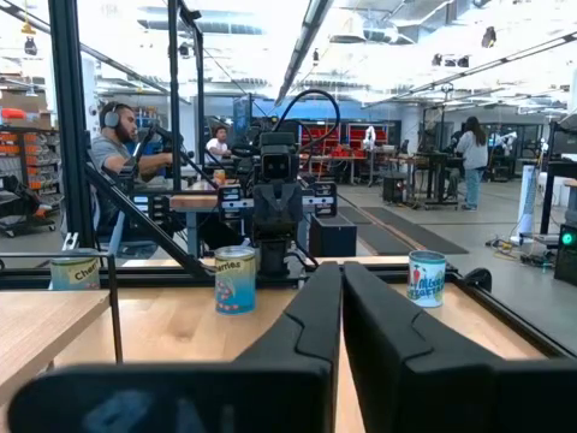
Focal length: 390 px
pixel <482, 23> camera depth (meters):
4.64
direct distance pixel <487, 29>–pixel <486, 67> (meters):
0.47
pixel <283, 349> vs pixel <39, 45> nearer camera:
pixel <283, 349>
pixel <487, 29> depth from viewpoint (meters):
4.69
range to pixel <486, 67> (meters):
4.94
